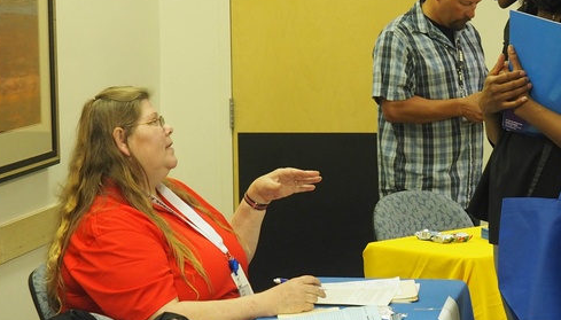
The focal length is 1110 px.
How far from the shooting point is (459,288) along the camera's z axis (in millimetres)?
2738

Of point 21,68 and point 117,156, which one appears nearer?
point 117,156

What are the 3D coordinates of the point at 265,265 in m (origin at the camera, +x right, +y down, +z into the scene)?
(-0.07, 0.51, 5.41)

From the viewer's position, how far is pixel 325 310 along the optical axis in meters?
2.48

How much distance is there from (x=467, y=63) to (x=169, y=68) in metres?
1.75

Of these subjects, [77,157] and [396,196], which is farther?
[396,196]

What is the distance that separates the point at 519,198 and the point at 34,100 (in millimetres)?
2065

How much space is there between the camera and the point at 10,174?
3.64 metres

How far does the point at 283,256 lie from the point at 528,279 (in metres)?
3.16

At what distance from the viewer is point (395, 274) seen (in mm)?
3255

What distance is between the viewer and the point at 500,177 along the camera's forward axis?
2.43m

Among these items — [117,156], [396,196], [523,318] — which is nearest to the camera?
[523,318]

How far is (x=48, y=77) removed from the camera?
156 inches

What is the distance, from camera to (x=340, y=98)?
17.2 feet

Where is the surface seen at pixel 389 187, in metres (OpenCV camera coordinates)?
(0.40, 0.10, 4.11)

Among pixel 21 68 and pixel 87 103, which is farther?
pixel 21 68

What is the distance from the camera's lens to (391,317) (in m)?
2.38

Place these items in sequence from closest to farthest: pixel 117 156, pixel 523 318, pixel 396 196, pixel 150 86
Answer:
pixel 523 318, pixel 117 156, pixel 396 196, pixel 150 86

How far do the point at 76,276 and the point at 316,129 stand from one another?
2851 mm

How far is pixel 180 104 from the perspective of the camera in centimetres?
536

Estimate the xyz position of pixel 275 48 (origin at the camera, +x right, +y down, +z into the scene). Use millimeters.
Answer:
(-20, -525, 5277)

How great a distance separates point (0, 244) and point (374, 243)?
1.22 m

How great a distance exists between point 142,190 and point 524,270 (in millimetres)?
956
